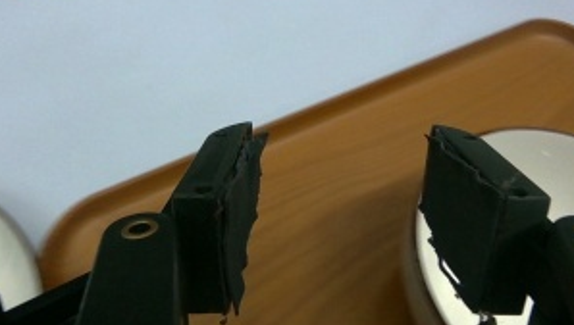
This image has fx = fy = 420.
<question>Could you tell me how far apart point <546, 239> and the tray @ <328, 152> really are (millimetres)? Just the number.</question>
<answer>174</answer>
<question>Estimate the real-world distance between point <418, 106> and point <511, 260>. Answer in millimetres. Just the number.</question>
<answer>201</answer>
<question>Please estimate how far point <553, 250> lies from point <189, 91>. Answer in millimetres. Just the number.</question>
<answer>238</answer>
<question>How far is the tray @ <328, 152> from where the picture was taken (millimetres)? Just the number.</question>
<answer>243</answer>
